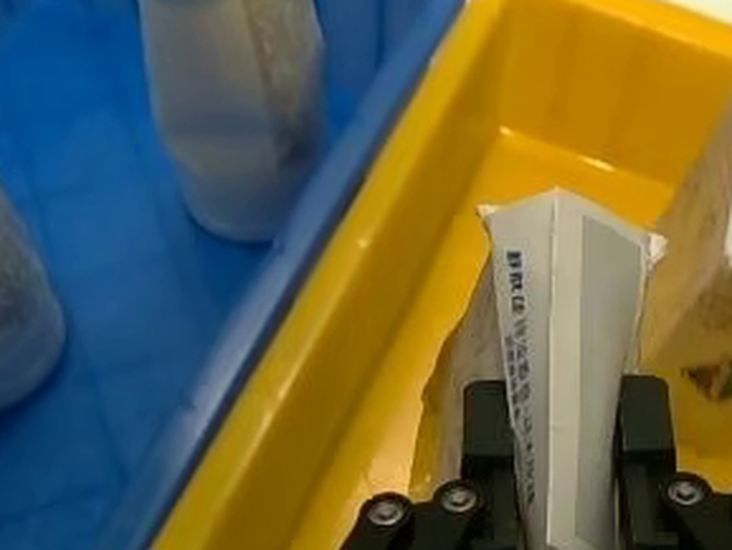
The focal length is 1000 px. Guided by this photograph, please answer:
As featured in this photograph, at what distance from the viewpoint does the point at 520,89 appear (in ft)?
1.09

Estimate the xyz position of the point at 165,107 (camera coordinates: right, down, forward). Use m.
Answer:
(-0.052, -0.044, 0.278)

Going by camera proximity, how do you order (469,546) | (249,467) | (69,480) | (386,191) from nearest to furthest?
(469,546) → (249,467) → (386,191) → (69,480)

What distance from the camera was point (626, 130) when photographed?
0.33 m

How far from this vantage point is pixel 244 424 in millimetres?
226

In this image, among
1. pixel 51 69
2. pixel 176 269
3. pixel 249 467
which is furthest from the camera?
pixel 51 69

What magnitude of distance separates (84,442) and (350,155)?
4.41 inches

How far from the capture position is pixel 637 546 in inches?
5.65

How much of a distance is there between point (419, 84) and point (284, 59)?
39 millimetres

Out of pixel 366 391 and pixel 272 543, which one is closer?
pixel 272 543

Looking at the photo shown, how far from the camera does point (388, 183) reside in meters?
0.26

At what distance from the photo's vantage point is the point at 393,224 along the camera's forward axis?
266 mm

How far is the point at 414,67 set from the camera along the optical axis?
28.3 centimetres

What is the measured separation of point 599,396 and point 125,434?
17.3 centimetres

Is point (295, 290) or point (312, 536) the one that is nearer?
point (295, 290)

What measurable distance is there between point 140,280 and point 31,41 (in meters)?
0.11

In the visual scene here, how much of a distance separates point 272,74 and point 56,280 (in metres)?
0.10

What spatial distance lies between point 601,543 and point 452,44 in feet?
0.58

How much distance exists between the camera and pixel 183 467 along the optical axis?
8.68 inches

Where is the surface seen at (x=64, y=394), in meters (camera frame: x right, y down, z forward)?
(-0.085, 0.034, 0.303)

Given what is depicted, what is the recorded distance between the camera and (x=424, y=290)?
0.32 meters

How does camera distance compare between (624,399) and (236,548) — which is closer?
(624,399)

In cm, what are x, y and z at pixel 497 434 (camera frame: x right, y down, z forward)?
(2.2, 2.6, 16.1)
